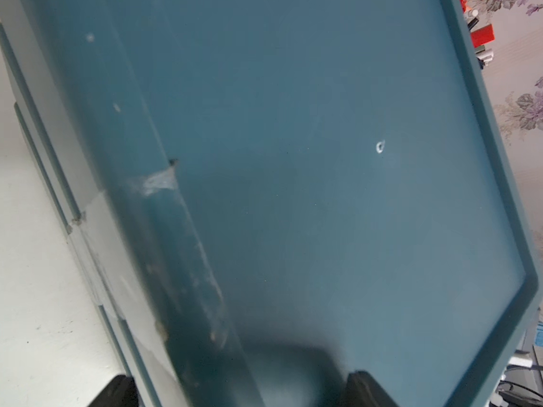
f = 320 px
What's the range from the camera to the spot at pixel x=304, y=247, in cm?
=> 9.8
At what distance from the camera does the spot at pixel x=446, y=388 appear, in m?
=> 0.136
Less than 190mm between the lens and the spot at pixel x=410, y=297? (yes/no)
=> yes
